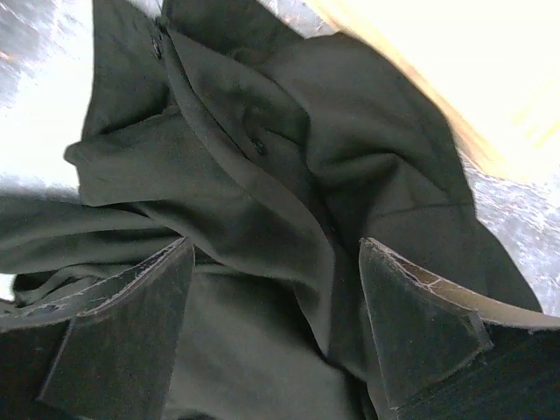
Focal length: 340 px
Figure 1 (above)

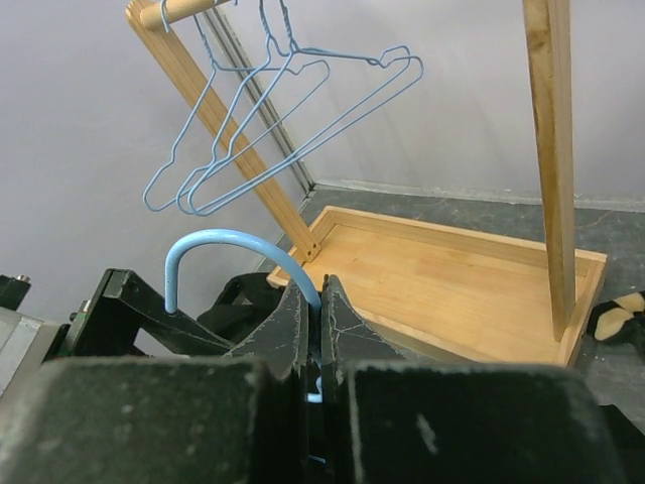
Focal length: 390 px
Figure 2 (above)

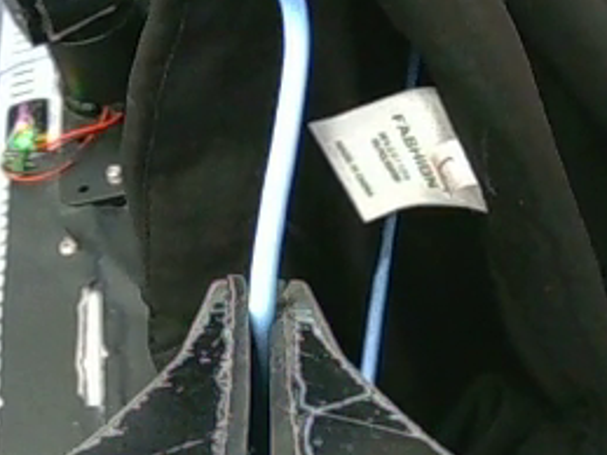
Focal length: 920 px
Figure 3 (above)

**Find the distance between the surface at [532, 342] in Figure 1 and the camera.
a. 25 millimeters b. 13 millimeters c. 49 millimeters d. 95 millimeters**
c. 49 millimeters

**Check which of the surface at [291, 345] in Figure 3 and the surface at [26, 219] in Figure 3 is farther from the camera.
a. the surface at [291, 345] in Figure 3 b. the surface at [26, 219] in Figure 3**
b. the surface at [26, 219] in Figure 3

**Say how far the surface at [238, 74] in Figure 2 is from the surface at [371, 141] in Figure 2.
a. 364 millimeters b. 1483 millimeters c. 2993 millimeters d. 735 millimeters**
a. 364 millimeters

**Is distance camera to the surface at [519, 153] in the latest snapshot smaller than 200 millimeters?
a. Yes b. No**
a. Yes

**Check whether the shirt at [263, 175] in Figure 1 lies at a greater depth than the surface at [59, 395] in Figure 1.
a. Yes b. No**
a. Yes

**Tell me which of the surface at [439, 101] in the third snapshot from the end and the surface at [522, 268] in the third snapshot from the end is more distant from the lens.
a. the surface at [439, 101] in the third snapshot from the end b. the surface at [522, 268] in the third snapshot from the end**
b. the surface at [522, 268] in the third snapshot from the end

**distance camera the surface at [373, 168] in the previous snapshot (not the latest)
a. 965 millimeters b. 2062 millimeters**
a. 965 millimeters

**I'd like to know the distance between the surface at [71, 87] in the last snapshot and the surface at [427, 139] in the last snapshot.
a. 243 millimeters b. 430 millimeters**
b. 430 millimeters

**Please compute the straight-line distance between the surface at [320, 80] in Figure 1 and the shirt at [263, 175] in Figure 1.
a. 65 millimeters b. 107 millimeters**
a. 65 millimeters

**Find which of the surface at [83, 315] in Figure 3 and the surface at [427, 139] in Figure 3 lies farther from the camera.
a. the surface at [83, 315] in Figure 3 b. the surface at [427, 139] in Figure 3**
a. the surface at [83, 315] in Figure 3

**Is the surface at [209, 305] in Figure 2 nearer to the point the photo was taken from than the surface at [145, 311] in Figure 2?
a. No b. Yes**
a. No

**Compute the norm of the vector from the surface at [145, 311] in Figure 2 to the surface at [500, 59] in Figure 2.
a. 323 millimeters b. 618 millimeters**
b. 618 millimeters

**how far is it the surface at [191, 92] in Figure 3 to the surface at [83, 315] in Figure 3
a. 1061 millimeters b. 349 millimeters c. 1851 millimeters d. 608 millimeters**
b. 349 millimeters

